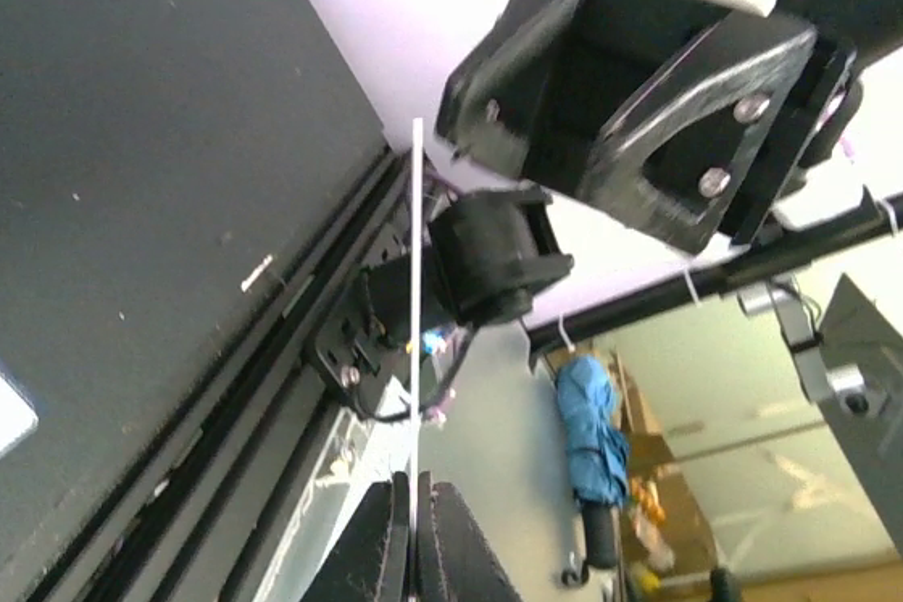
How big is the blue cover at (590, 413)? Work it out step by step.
Physical size ≈ 19.4 cm
Endpoints: (582, 357), (605, 503)
Apparent size = √((605 - 582)² + (503 - 357)²) = 148 px
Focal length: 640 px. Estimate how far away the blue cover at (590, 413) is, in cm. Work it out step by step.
Depth = focal length × physical size / apparent size = 640 × 19.4 / 148 = 83.9 cm
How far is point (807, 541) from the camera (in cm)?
351.4
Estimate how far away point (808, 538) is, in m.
3.507
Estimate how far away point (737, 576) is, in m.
3.726
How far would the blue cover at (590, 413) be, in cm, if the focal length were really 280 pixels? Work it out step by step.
Depth = focal length × physical size / apparent size = 280 × 19.4 / 148 = 36.7 cm
